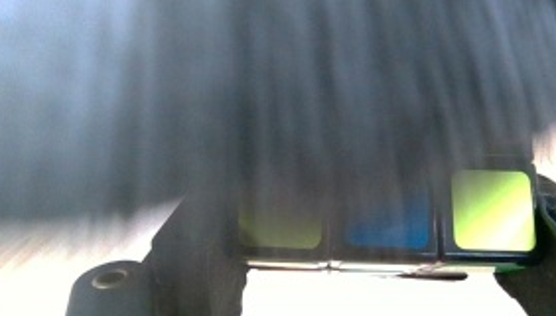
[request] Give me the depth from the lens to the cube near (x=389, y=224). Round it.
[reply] 8 centimeters
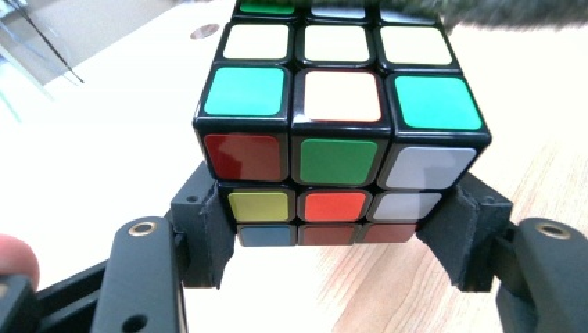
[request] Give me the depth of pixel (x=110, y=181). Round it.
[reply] 27 centimeters
